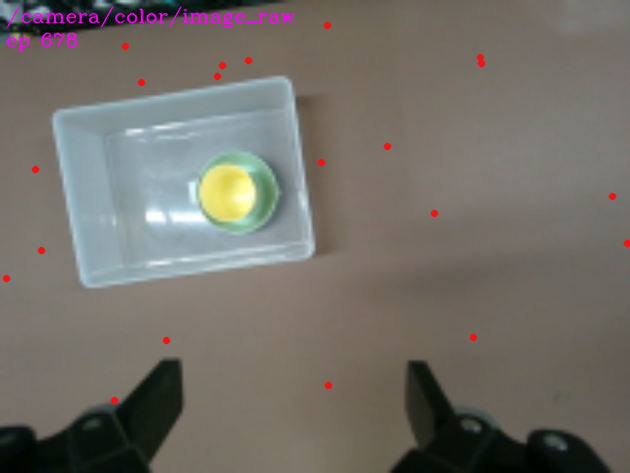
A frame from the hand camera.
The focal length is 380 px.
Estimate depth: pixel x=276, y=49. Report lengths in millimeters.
about 585 mm
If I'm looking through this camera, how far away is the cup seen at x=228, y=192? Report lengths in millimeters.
about 539 mm
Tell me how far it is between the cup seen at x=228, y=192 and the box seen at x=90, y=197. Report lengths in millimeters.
about 206 mm
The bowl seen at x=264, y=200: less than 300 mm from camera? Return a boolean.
false
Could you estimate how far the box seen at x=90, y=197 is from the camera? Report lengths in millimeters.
about 552 mm
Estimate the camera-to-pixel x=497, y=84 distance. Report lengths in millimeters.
about 585 mm
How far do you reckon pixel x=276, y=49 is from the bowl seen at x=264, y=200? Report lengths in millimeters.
about 240 mm
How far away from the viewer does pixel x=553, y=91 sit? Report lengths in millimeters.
about 585 mm
